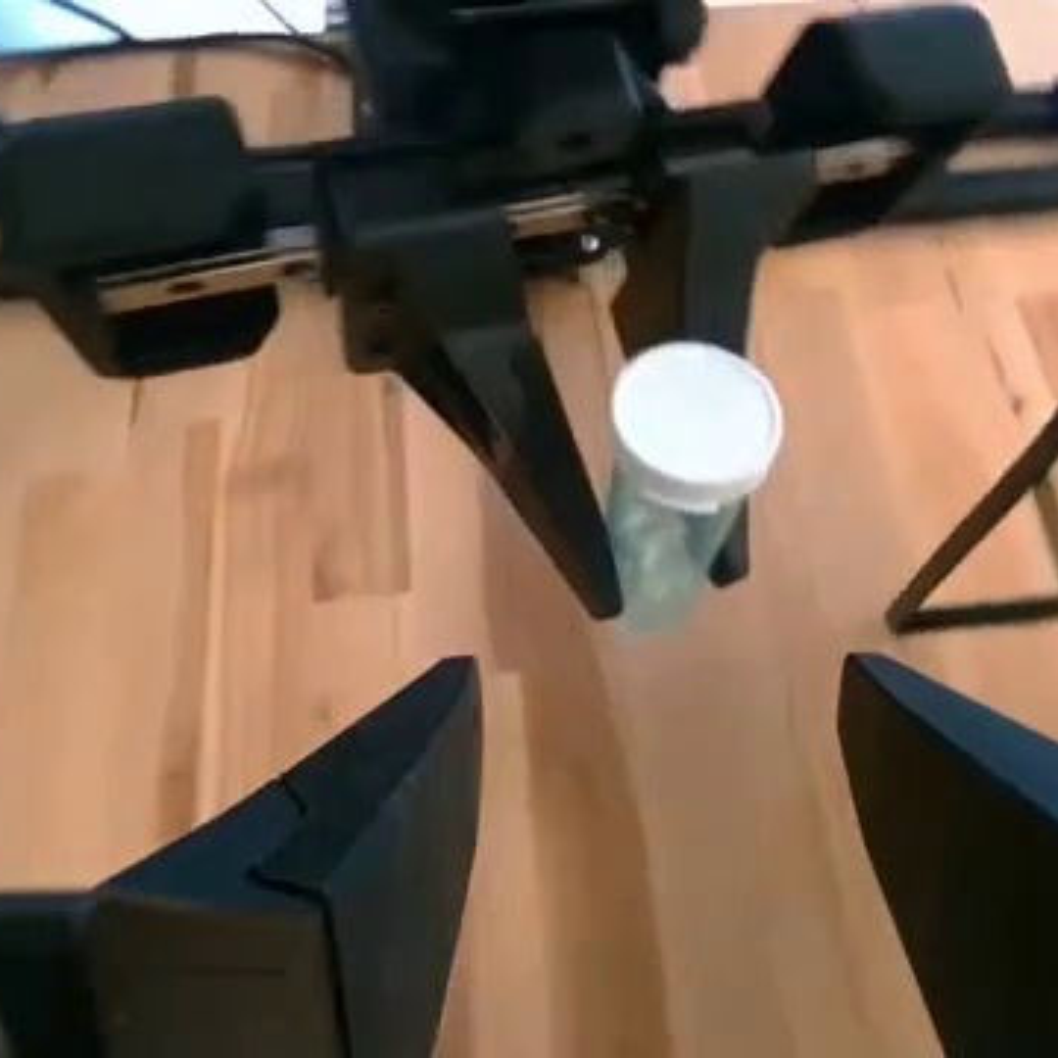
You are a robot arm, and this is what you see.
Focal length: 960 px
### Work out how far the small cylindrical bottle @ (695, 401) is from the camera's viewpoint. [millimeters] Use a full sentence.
Looking through the camera, the small cylindrical bottle @ (695, 401) is about 144 millimeters away.

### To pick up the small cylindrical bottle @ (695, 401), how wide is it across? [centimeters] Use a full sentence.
The breadth of the small cylindrical bottle @ (695, 401) is about 2.2 centimeters.

